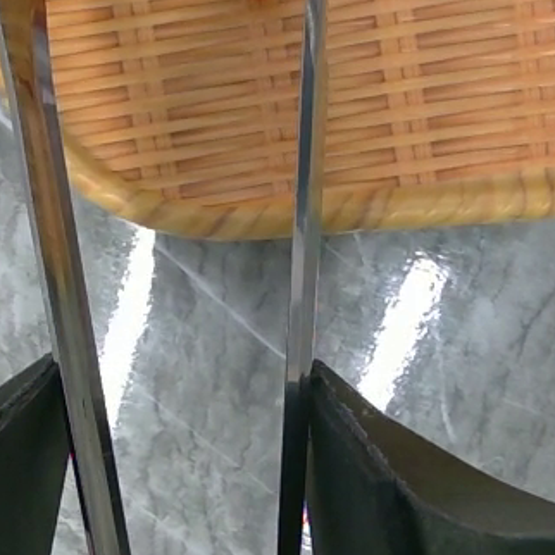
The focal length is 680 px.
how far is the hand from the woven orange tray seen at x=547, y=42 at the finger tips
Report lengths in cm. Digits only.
11.6
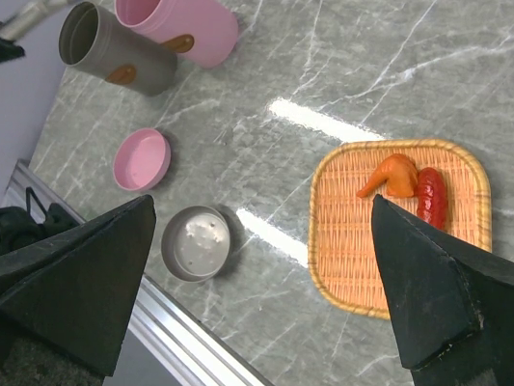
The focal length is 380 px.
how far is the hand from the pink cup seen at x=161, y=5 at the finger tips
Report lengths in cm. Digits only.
42.4
